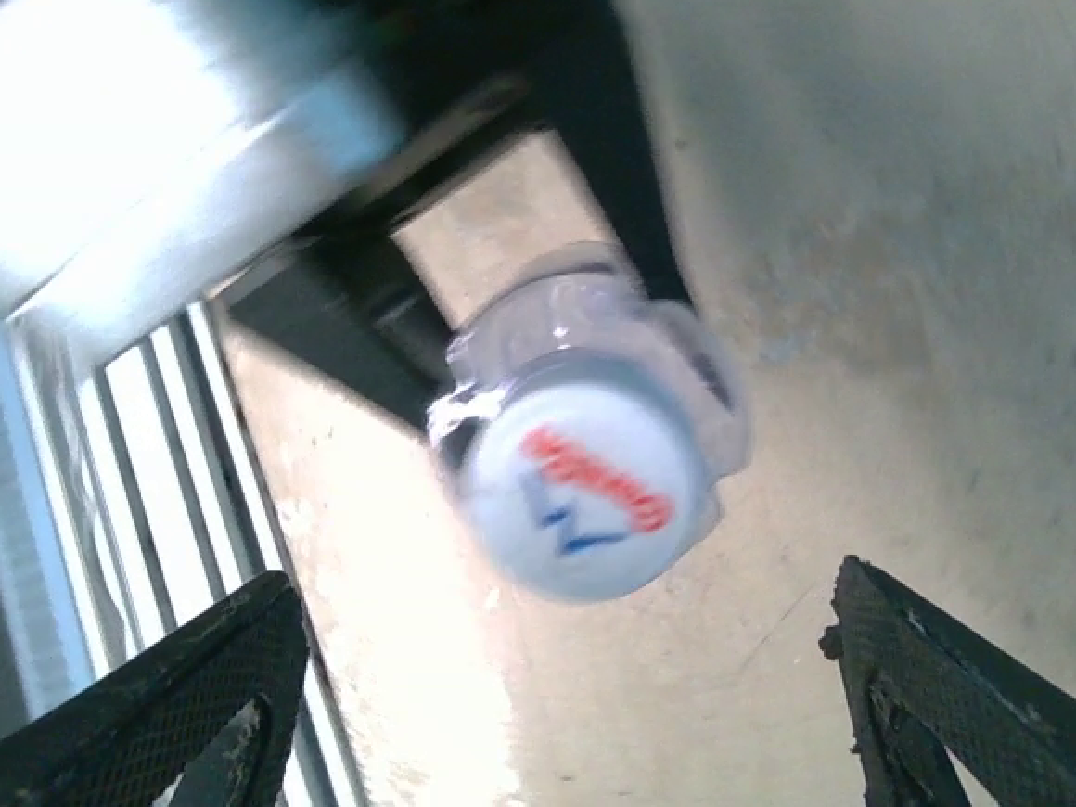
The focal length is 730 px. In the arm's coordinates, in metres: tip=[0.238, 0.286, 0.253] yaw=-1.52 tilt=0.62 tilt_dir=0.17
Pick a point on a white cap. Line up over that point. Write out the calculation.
White cap: at (583, 483)
Where the gripper would land: (569, 601)
Error right in the image ≈ 0.003 m
Error up in the image ≈ 0.016 m
Image right, in the arm's axes = (cos(yaw), sin(yaw)) = (cos(-1.52), sin(-1.52)) = (0.051, -0.999)
Image up, in the arm's axes = (-sin(yaw), cos(yaw)) = (0.999, 0.051)
Move = error right * image right + error up * image up = 0.003 * (0.051, -0.999) + 0.016 * (0.999, 0.051) = (0.016, -0.002) m
Goal = tip + move = (0.238, 0.286) + (0.016, -0.002) = (0.254, 0.284) m
Length of the move = sqrt(0.016^2 + (-0.002)^2) = 0.016 m
Lined up before moving (within 0.02 m)? 0.016 < 0.02, so yes
